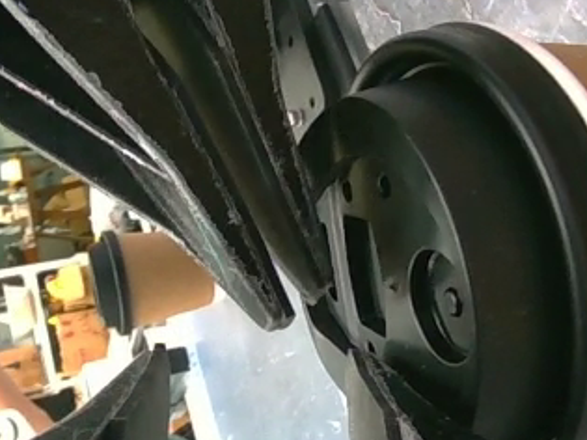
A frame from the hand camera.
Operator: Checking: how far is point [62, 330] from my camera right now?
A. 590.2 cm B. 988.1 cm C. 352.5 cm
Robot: C
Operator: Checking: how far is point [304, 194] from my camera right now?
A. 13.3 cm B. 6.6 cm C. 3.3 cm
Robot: A
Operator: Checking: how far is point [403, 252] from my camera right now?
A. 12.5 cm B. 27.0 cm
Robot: A
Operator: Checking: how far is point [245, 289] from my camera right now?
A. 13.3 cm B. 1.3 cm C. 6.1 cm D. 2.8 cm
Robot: A
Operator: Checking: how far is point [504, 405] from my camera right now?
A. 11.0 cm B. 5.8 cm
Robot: A
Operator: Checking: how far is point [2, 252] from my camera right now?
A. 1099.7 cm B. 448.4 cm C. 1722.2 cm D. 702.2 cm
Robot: B
